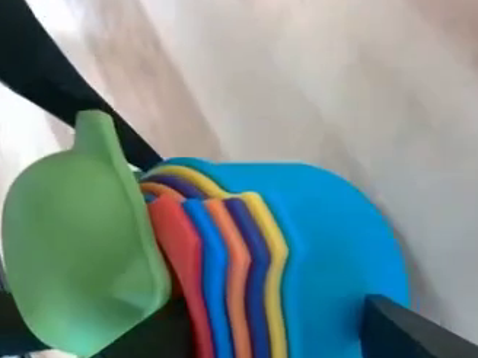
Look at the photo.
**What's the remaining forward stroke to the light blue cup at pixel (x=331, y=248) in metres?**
0.007 metres

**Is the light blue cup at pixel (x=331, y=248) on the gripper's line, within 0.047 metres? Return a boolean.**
true

